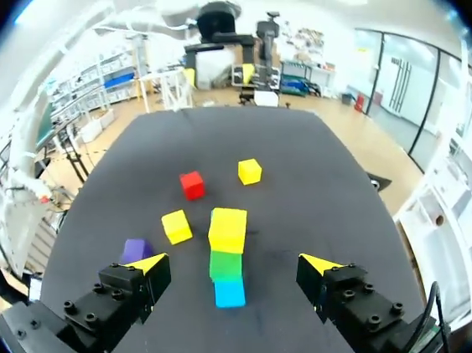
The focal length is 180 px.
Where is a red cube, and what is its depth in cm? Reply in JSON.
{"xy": [193, 183], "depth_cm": 26.8}
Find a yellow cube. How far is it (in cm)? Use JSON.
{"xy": [176, 226], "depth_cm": 21.5}
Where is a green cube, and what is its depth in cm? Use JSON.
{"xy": [226, 265], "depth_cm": 15.5}
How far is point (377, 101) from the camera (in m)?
2.85
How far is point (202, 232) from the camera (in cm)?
24.3
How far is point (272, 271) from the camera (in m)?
0.21
